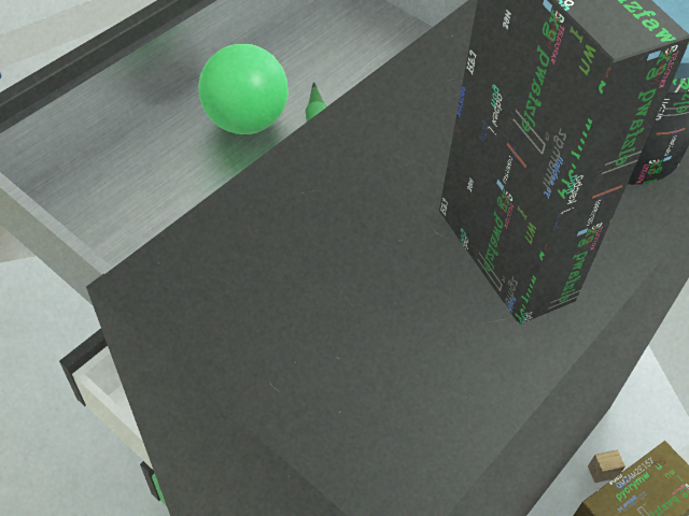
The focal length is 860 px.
The distance separating the ball at (242, 88) and the point at (126, 407) is roughly 375 mm.
The camera sees the block at (606, 466) at a depth of 912 mm.
Along the camera's viewing axis, the point at (664, 502) is 849 mm out.
Relative to the camera, the ball at (242, 88) sits at a depth of 637 mm.
Between the point at (590, 498) and the point at (602, 341), the greater distance from the camera belongs to the point at (590, 498).
From where the picture was taken, the point at (191, 514) is about 700 mm away.
Of the point at (126, 407) and the point at (169, 202), the camera is closer to the point at (169, 202).
Relative to the camera, the point at (180, 238) sits at a depth of 511 mm.
